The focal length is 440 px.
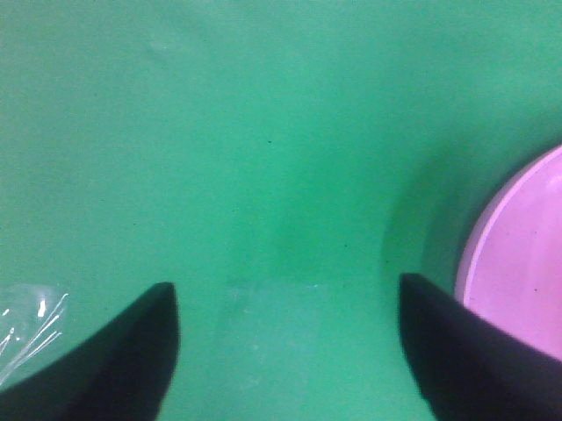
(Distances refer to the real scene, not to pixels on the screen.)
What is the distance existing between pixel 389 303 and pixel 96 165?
0.177 metres

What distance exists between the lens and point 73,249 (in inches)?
9.41

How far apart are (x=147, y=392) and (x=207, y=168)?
0.141 metres

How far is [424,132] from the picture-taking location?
243 mm

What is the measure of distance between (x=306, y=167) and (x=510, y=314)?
143mm

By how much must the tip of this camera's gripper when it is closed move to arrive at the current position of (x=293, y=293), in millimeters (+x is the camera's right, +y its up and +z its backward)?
(7, -24, -125)

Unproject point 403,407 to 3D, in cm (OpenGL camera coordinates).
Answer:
(7.0, -12.2, -25.4)

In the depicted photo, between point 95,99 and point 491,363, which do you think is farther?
point 95,99

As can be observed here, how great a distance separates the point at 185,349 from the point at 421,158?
0.557ft

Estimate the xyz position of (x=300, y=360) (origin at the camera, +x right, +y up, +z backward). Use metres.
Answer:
(0.011, -0.093, -0.248)

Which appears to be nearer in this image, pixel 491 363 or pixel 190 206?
pixel 491 363

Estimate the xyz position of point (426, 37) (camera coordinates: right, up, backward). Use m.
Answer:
(0.078, 0.085, -0.239)

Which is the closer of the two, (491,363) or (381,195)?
(491,363)

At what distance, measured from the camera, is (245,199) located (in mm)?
241

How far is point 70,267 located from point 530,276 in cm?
25.7

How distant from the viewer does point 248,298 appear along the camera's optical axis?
9.66 inches

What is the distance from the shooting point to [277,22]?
23.3cm

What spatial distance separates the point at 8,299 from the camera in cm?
24.4

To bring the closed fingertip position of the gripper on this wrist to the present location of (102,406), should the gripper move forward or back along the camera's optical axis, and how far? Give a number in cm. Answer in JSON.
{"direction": "back", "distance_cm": 3.6}

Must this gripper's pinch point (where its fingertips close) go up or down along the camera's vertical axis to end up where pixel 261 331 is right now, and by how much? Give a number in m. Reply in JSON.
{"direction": "down", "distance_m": 0.045}

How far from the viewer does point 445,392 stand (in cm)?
9.5

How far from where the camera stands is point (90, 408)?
0.255 feet

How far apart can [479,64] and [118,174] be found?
0.204 meters

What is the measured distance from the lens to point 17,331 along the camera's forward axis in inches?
9.69

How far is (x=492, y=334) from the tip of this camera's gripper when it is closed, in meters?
0.052
